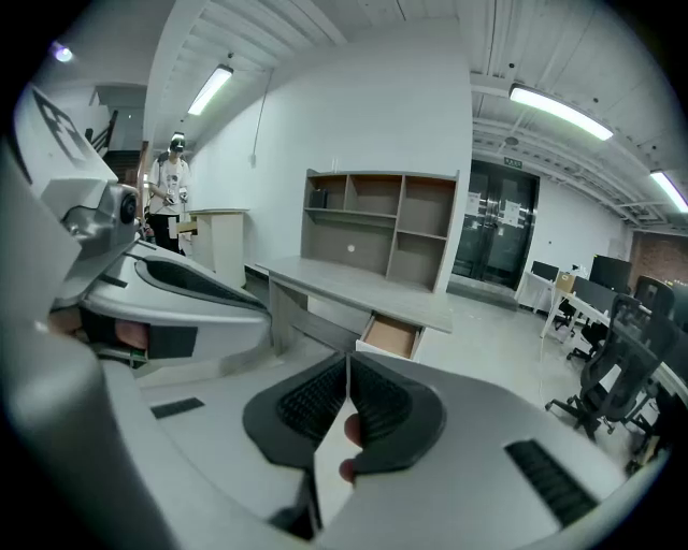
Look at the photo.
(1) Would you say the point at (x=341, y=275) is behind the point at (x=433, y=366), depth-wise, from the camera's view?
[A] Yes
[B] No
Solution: B
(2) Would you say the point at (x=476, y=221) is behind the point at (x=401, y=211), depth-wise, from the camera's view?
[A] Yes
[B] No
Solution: A
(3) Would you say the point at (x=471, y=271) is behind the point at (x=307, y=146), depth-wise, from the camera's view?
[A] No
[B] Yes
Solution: B
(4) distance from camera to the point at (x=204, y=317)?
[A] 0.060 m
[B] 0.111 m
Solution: A
